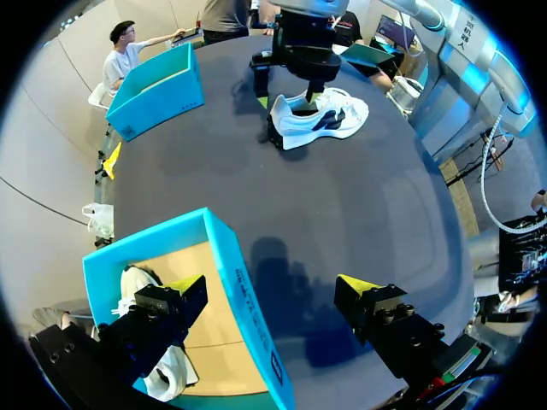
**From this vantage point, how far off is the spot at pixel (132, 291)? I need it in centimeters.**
23.3 centimeters from the camera.

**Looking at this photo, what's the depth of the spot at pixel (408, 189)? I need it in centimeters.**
Approximately 36.9 centimeters.

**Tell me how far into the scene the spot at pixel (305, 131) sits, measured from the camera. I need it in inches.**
The camera is 14.2 inches from the spot at pixel (305, 131).

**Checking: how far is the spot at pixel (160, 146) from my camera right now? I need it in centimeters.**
About 42.2 centimeters.

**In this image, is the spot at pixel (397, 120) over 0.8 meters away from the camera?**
No

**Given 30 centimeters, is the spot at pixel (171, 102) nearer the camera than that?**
No

